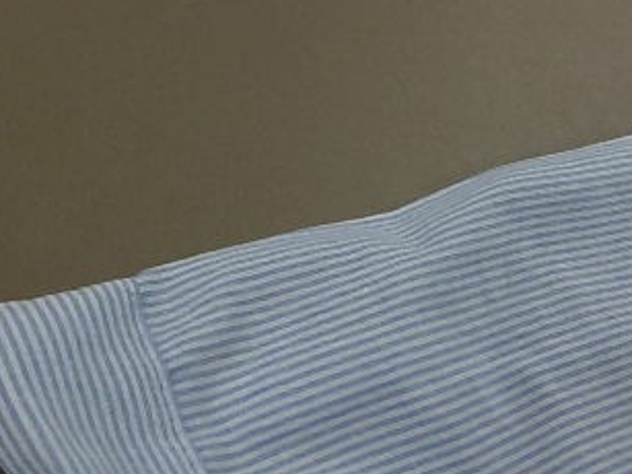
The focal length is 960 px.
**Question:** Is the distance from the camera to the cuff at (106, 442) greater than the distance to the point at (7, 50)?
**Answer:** No.

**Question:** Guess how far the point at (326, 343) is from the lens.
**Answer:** 0.222 m.

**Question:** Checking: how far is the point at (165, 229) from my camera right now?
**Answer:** 0.226 m.

